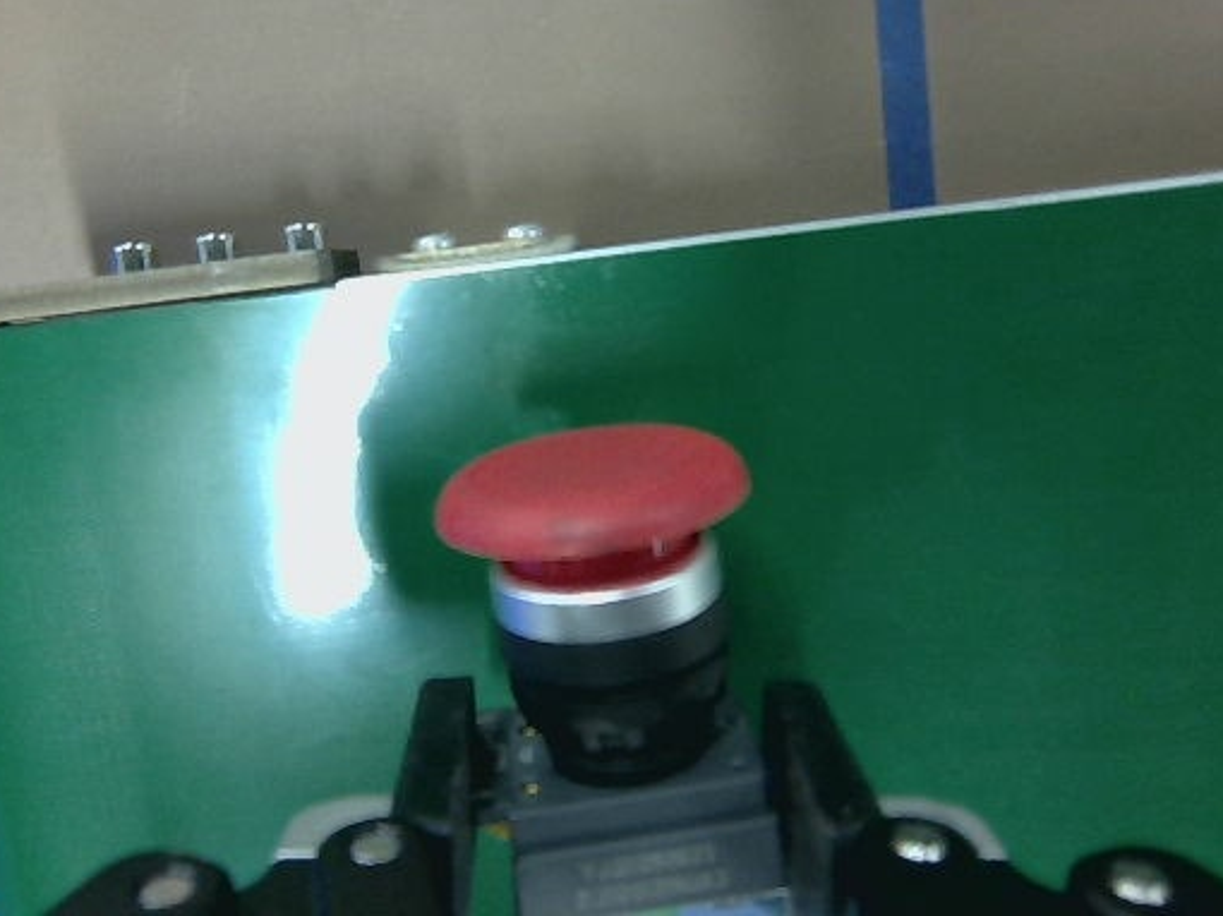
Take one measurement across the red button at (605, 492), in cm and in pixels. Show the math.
True size ≈ 4.1 cm
Edges: (439, 497), (748, 488)
Size in pixels = √((748 − 439)² + (497 − 488)²) = 309 px
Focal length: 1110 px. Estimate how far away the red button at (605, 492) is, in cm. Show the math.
Distance from the camera = focal length × true size / size in pixels = 1110 × 4.1 / 309 = 14.7 cm
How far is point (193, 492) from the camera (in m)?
0.180
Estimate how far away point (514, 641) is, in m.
0.142
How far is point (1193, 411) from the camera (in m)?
0.176
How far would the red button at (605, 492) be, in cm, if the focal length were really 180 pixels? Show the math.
Distance from the camera = focal length × true size / size in pixels = 180 × 4.1 / 309 = 2.4 cm
